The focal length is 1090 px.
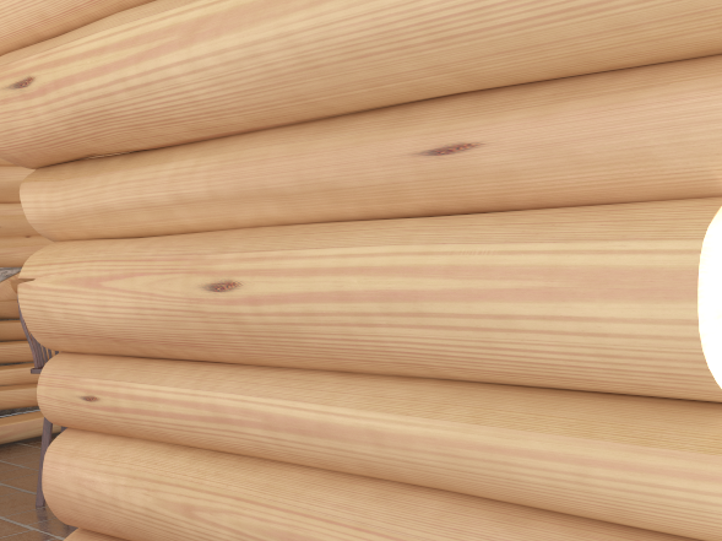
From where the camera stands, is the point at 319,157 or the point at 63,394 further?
the point at 63,394

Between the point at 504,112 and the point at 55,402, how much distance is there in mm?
2338

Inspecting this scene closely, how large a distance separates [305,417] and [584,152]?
1164 millimetres

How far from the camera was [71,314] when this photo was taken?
159 inches

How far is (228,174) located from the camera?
139 inches

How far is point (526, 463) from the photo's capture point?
8.73 ft

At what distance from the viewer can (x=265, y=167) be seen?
11.1 feet

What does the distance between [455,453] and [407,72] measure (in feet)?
3.27

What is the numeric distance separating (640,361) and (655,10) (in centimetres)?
76

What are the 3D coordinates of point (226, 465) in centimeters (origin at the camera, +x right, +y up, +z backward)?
(-44, -64, -359)

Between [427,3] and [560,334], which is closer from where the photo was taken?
[560,334]

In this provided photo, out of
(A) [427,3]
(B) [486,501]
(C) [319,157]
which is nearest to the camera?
(A) [427,3]

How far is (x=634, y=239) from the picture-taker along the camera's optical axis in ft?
8.04

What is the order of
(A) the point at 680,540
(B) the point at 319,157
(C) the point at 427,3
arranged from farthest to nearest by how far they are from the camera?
(B) the point at 319,157
(C) the point at 427,3
(A) the point at 680,540

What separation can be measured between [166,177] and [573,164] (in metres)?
1.66

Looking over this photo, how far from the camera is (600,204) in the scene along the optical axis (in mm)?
2684

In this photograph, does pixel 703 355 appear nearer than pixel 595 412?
Yes

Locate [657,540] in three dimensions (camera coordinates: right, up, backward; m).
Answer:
(0.66, -0.61, -2.54)

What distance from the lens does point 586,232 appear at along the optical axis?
8.38ft

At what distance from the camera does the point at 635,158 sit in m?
2.51

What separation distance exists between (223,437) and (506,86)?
4.82 feet

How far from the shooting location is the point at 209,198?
142 inches

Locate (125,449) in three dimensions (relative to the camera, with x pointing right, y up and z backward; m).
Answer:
(-0.87, -0.66, -3.98)
